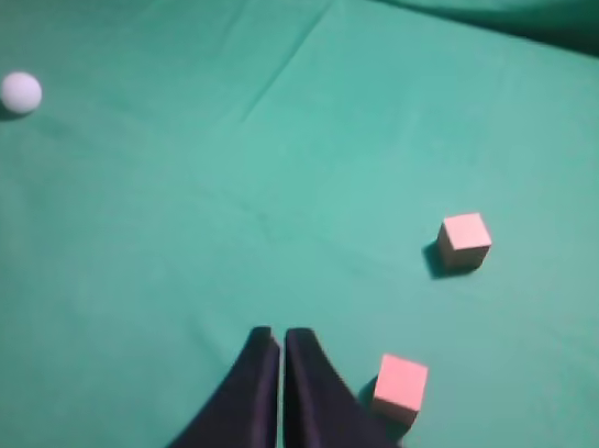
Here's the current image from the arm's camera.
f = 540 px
I want to know how far the cloth at pixel (291, 49) is from the camera. Measure in millimetres. Answer in a sentence.
The depth is 648 millimeters.

how far away is the point at (419, 380) from the camera in this shot
Measure in millimetres. Tell me briefly.
About 366 millimeters.

Verify: the point at (337, 89) has smaller depth from the camera than the point at (597, 255).
No.

More than 300 millimeters between the camera and the point at (125, 243)?
Yes.

Find the distance between the point at (386, 112) and the camera. Measure in millimetres. Tell me briefly.
575 millimeters.

